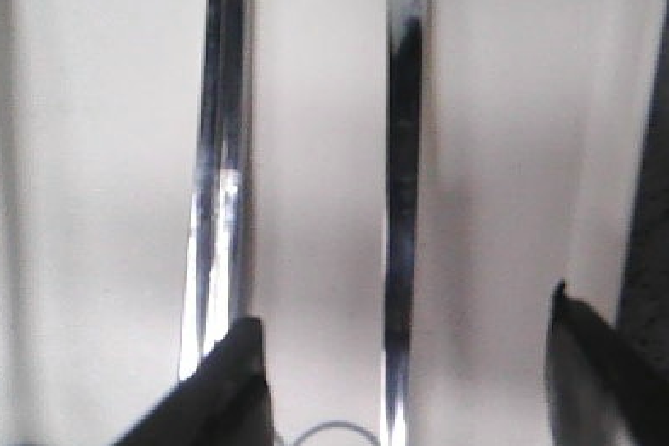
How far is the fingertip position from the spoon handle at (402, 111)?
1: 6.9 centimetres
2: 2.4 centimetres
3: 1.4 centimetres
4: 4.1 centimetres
1
